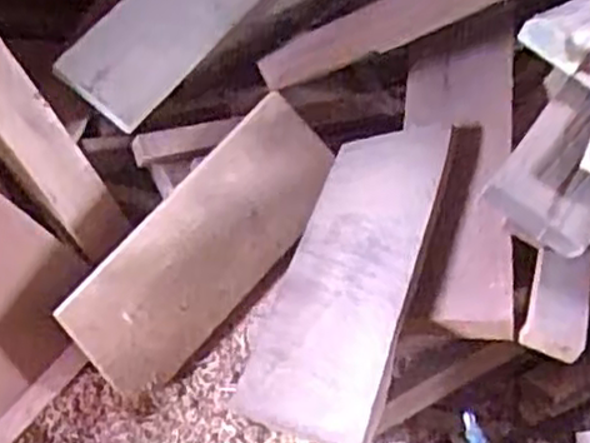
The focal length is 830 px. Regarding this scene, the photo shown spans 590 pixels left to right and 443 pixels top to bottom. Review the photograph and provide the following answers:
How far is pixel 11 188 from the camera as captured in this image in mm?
1313

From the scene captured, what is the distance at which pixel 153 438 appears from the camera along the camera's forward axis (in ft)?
4.044

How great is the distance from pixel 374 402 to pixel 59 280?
1.748 feet

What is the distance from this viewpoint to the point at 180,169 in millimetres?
1433

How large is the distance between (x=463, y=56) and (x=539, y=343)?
51.3cm

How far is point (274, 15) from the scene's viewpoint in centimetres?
151.7

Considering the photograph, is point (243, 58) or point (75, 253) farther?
point (243, 58)

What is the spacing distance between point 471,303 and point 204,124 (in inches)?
20.60

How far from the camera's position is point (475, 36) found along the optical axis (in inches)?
58.02

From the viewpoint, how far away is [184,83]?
1.477 meters

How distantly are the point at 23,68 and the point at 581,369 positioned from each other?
104.8 cm

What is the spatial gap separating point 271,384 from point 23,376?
1.282 ft

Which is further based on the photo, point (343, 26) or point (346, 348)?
point (343, 26)

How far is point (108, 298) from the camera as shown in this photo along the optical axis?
4.311 ft

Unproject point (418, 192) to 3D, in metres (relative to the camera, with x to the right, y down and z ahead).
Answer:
(0.177, -0.042, 1.293)

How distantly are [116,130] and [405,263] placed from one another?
1.769ft

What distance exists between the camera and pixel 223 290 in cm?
136.3

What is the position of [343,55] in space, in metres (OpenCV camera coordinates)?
(0.074, -0.279, 1.459)

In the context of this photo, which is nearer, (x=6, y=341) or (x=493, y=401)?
(x=6, y=341)

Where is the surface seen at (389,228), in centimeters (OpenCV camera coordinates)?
(13.5, 1.2, 128.3)

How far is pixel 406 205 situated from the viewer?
4.237 feet
